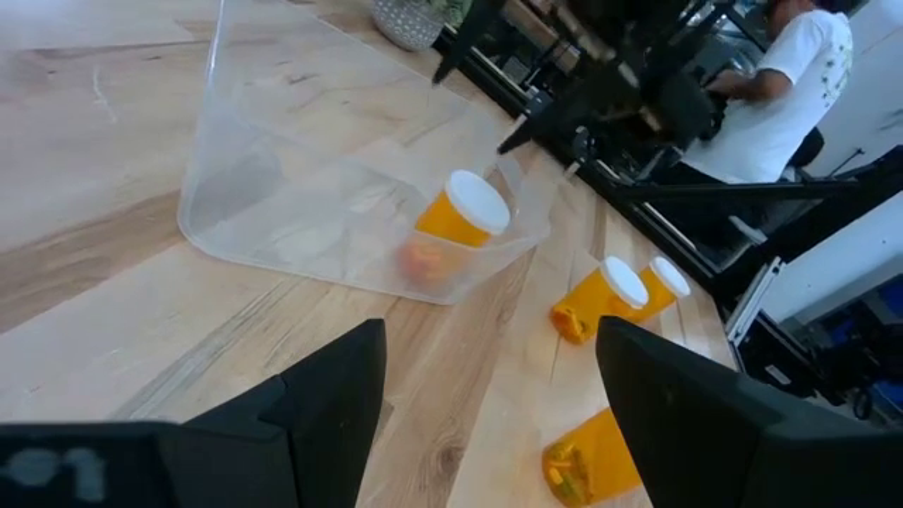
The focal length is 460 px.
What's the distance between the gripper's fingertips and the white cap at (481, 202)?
The separation between the fingertips and the white cap at (481, 202) measures 173 millimetres.

